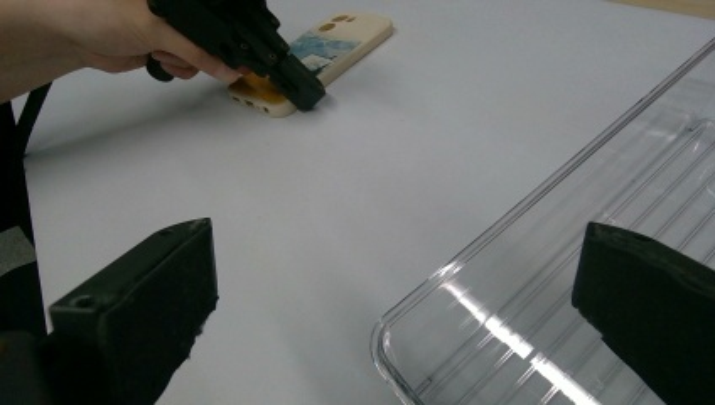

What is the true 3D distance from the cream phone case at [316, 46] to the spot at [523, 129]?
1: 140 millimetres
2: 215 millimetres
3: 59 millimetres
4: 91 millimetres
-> 2: 215 millimetres
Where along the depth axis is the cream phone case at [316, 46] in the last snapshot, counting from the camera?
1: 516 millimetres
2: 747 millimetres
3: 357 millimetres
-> 3: 357 millimetres
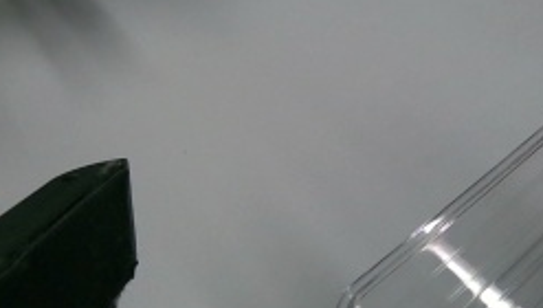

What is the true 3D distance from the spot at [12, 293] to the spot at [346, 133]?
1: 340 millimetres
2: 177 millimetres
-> 2: 177 millimetres
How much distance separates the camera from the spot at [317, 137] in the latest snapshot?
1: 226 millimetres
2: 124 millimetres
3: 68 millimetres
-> 1: 226 millimetres
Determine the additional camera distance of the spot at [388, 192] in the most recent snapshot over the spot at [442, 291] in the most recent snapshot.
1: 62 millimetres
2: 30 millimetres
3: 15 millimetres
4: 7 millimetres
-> 2: 30 millimetres
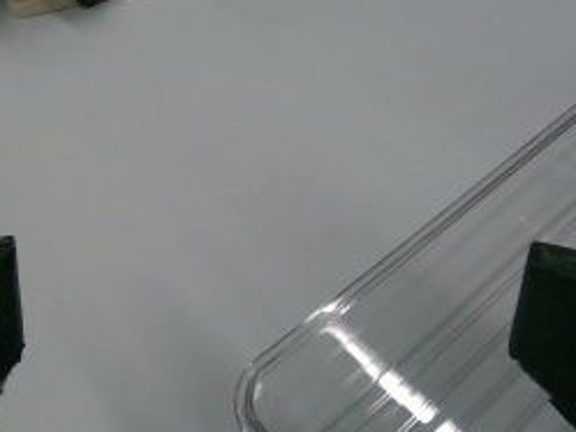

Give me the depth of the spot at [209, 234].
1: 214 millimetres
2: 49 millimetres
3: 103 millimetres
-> 1: 214 millimetres
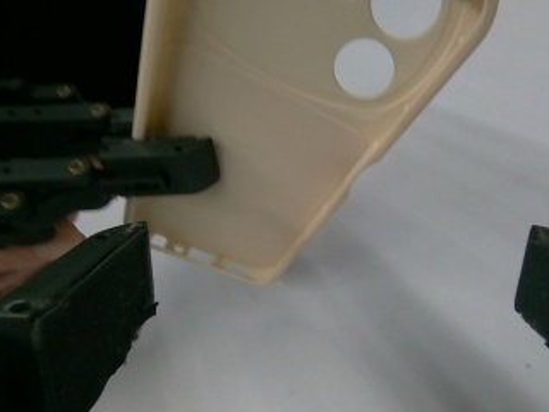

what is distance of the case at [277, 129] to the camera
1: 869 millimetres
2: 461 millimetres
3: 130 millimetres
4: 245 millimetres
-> 3: 130 millimetres
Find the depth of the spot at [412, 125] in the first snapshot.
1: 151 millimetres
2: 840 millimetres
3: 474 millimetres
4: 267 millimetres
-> 4: 267 millimetres
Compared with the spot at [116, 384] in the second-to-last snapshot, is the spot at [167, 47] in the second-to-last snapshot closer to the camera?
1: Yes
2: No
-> 2: No
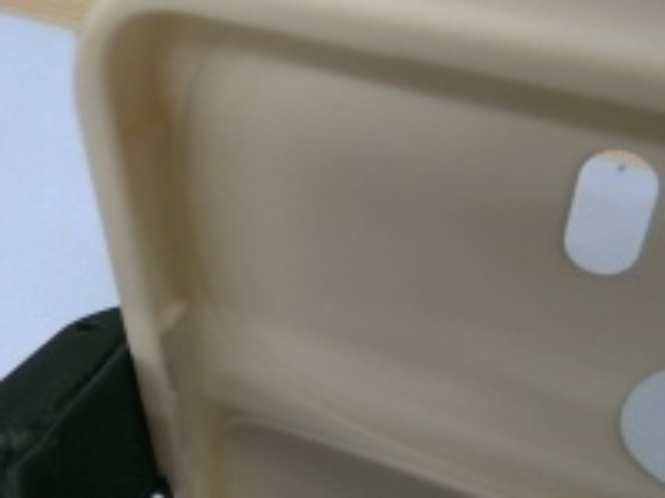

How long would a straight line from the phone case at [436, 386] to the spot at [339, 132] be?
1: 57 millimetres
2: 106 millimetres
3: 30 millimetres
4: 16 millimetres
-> 3: 30 millimetres
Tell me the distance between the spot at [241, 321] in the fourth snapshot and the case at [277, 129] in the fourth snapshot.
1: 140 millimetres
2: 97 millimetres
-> 1: 140 millimetres
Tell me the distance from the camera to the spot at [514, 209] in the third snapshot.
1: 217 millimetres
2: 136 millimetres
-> 1: 217 millimetres
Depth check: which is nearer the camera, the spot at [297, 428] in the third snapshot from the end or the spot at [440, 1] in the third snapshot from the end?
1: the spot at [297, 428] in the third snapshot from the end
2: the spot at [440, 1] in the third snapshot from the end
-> 1: the spot at [297, 428] in the third snapshot from the end
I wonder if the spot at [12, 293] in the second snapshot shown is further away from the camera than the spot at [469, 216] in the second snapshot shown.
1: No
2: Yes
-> 1: No
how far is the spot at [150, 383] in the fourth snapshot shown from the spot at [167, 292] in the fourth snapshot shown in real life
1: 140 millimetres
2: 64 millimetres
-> 2: 64 millimetres
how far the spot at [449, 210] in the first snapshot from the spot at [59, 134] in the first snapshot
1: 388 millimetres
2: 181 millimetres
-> 1: 388 millimetres
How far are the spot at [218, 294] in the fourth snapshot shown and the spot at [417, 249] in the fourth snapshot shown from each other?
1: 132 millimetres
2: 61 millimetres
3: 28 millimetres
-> 1: 132 millimetres
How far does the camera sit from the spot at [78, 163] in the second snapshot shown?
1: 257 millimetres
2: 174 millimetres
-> 1: 257 millimetres
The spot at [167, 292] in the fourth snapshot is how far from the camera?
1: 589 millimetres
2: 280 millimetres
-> 2: 280 millimetres
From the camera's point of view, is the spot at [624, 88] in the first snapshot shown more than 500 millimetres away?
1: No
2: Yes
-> 1: No
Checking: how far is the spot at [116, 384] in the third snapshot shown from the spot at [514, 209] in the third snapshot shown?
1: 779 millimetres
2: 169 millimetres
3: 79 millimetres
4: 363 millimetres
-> 2: 169 millimetres
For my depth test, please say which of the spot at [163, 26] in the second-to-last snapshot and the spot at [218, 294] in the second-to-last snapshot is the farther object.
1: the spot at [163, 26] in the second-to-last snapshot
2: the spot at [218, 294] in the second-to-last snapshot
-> 2: the spot at [218, 294] in the second-to-last snapshot
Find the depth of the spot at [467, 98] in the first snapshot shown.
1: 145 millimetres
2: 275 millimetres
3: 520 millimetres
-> 2: 275 millimetres
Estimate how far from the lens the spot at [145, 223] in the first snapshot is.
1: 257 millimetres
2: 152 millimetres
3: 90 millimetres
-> 1: 257 millimetres
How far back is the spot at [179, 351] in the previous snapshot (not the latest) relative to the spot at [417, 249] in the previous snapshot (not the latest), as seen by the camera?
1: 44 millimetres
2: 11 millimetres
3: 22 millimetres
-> 1: 44 millimetres
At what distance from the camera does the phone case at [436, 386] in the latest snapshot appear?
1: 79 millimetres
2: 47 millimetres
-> 1: 79 millimetres
